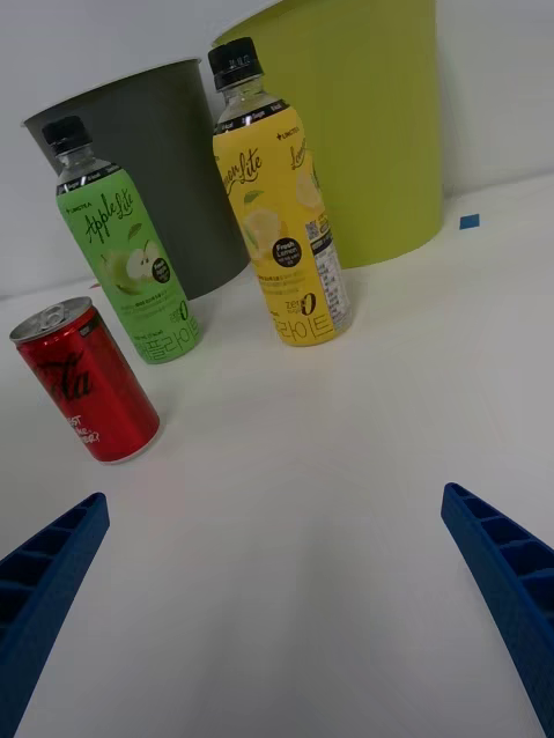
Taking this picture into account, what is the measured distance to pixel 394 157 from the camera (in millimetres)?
405

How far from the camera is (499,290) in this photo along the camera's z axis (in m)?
0.342

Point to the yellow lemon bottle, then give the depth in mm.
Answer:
(283,220), 307 mm

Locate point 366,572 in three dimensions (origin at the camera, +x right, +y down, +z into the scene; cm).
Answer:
(3.8, 8.6, 19.1)

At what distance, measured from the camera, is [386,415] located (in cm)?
26.6

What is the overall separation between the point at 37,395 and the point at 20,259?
48.3 centimetres

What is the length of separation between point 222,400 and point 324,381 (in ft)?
0.254

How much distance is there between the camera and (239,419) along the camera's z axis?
1.017 ft

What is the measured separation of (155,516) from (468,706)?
0.175 m

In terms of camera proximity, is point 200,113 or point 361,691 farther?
point 200,113

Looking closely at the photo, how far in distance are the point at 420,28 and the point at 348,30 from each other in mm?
68

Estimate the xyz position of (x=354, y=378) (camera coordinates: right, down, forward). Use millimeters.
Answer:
(52, 7, 307)

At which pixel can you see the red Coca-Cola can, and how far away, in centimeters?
[87, 381], 27.7 centimeters

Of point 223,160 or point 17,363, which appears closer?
point 223,160

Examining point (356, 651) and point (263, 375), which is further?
point (263, 375)

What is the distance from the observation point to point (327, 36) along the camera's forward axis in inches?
13.61

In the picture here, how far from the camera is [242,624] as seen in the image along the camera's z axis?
0.188m

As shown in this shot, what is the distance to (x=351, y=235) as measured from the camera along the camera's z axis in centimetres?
44.7

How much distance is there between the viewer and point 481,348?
0.290 metres

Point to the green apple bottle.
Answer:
[128, 259]
